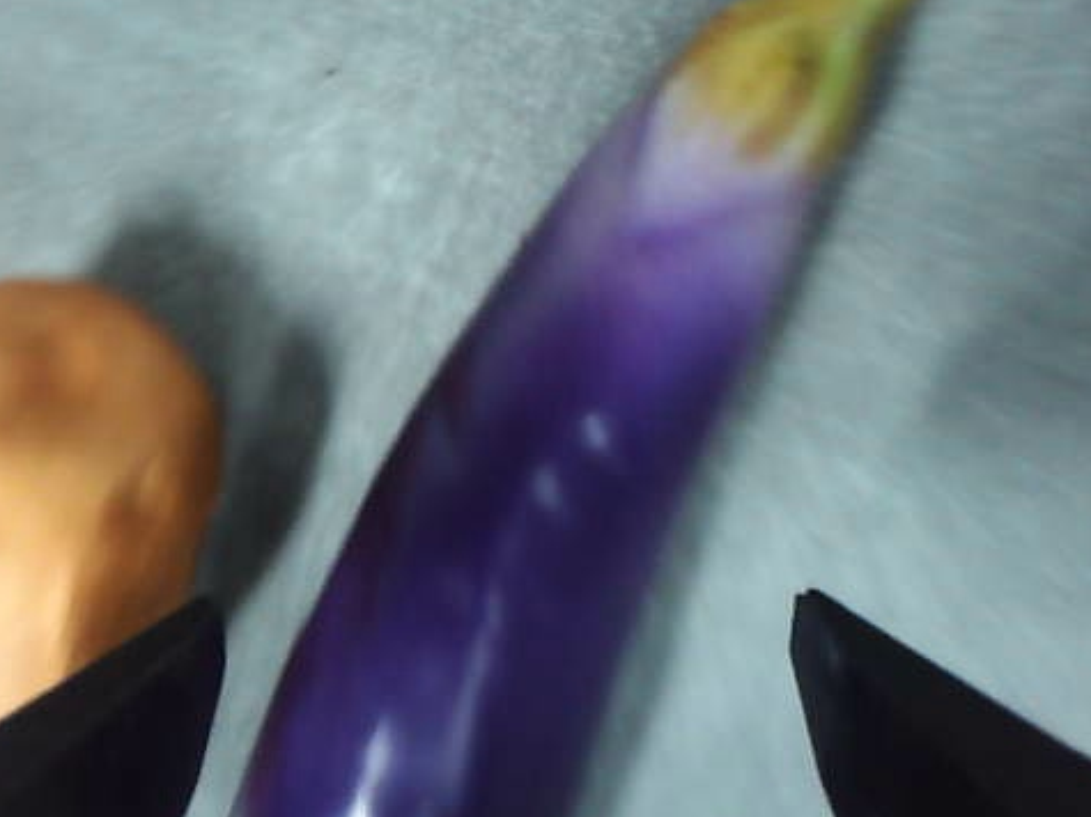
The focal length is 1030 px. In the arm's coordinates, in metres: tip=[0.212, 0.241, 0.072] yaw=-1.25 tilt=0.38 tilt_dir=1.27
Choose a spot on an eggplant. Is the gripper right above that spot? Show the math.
Eggplant: at (524, 499)
Going straight down, the gripper lands at: (524, 618)
Error right in the image ≈ -0.002 m
Error up in the image ≈ 0.014 m
Image right, in the arm's axes = (cos(yaw), sin(yaw)) = (cos(-1.25), sin(-1.25)) = (0.315, -0.949)
Image up, in the arm's axes = (-sin(yaw), cos(yaw)) = (0.949, 0.315)
Move = error right × image right + error up × image up = -0.002 × (0.315, -0.949) + 0.014 × (0.949, 0.315) = (0.013, 0.006) m
Target = tip + move = (0.212, 0.241) + (0.013, 0.006) = (0.225, 0.247) m
Distance to move = √(0.013² + 0.006²) = 0.014 m
Lined up (within 0.02 m)? 0.014 < 0.02, so yes
